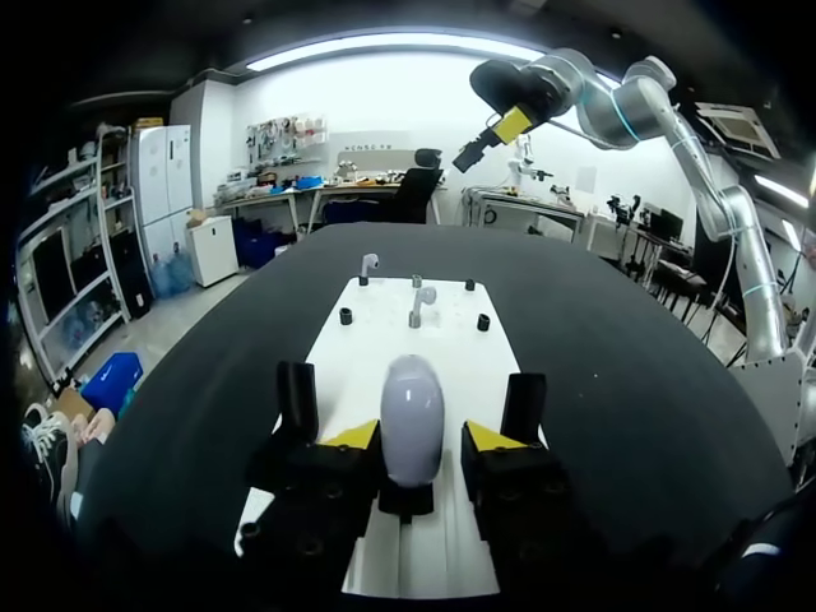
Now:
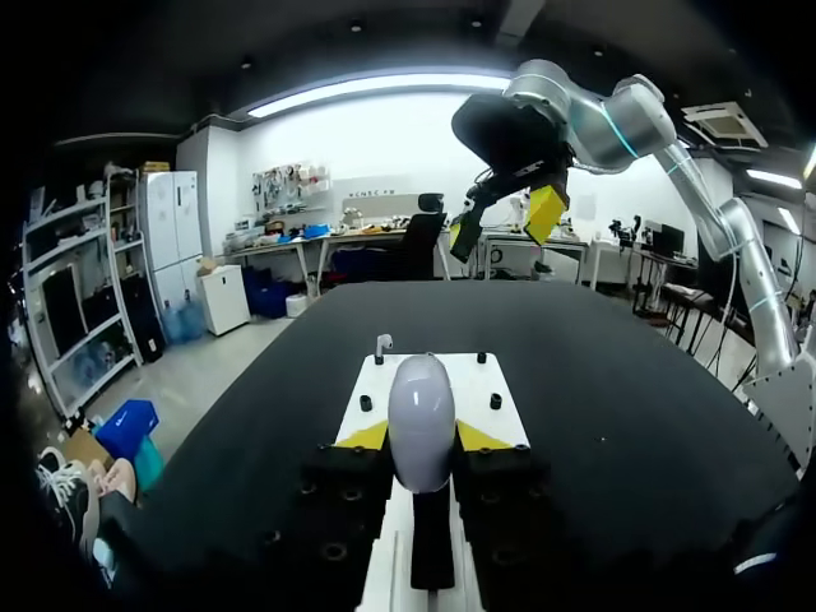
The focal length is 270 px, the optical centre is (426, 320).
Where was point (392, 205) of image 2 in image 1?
[387, 160]
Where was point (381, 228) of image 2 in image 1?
[376, 182]
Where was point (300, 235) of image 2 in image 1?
[292, 186]
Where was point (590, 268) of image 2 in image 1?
[584, 239]
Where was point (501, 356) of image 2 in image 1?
[491, 288]
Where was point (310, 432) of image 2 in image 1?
[281, 354]
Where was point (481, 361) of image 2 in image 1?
[469, 288]
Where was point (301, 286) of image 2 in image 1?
[291, 237]
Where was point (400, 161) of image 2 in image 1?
[400, 117]
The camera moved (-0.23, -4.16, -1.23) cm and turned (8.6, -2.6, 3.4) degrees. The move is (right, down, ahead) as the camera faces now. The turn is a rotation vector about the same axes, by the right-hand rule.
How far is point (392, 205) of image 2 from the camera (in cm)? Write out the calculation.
In image 1: (387, 160)
Lens distortion: too large to triangulate
Estimated depth ≈ 276.3 cm
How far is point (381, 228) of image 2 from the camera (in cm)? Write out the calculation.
In image 1: (376, 182)
Lens distortion: too large to triangulate
Estimated depth ≈ 253.7 cm
